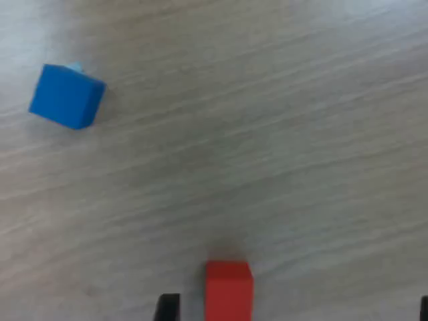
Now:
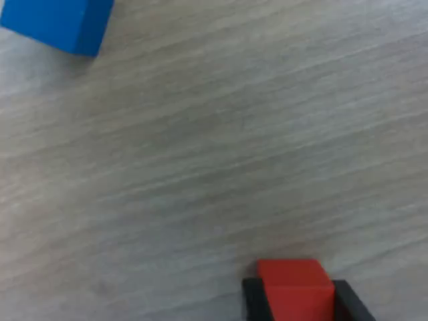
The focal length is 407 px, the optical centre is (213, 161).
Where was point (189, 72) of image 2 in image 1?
[155, 136]
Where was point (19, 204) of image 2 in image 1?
[30, 228]
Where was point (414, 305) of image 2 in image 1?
[314, 299]
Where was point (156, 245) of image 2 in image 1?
[130, 257]
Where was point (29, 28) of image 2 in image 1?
[49, 112]
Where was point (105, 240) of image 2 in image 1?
[93, 254]
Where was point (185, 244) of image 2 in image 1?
[151, 256]
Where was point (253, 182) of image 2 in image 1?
[199, 211]
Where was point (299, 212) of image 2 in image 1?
[231, 232]
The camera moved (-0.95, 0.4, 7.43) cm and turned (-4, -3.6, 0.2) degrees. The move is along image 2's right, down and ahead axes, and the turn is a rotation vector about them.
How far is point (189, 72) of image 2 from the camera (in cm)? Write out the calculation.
In image 1: (155, 136)
Lens distortion: small
Without the rotation = (155, 136) rotated by (4, 3.6, -0.2) degrees = (180, 108)
Shift in y = 108 - 72 = 36 px
Pixels from centre = 108 - 161 = -53 px
Depth = (focal length · move down - pixels from centre · move ahead) / shift = (407 · 0.4 - (-53) · 7.43) / 36 = (162.8 - (-393.79)) / 36 = 556.59 / 36 = 15.5 cm
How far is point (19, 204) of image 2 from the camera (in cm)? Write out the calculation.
In image 1: (30, 228)
Lens distortion: small
Without the rotation = (30, 228) rotated by (4, 3.6, -0.2) degrees = (62, 198)
Shift in x = 62 - 19 = 43 px
Pixels from centre = 62 - 213 = -151 px
Depth = (focal length · move right - pixels from centre · move ahead) / shift = (407 · (-0.95) - (-151) · 7.43) / 43 = (-386.65 - (-1121.93)) / 43 = 735.28 / 43 = 17.1 cm
